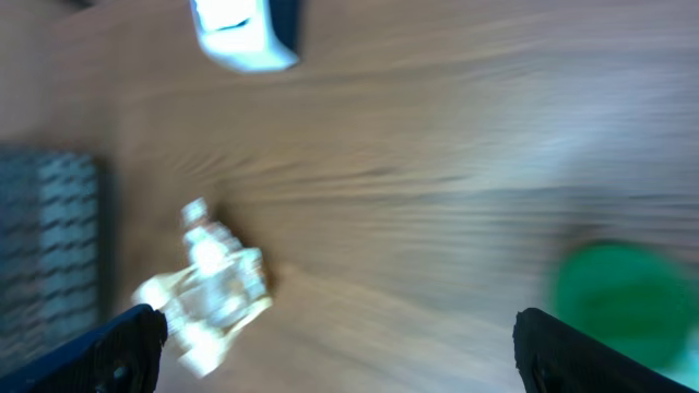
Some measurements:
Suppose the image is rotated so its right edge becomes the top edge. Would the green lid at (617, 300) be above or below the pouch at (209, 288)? above
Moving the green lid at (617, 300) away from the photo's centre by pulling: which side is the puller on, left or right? right
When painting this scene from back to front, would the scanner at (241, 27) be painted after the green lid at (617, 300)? no
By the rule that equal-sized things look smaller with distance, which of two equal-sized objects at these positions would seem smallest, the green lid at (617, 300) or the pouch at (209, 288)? the pouch
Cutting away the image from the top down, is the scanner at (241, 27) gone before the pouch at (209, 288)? yes
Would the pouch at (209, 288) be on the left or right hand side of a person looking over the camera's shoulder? left
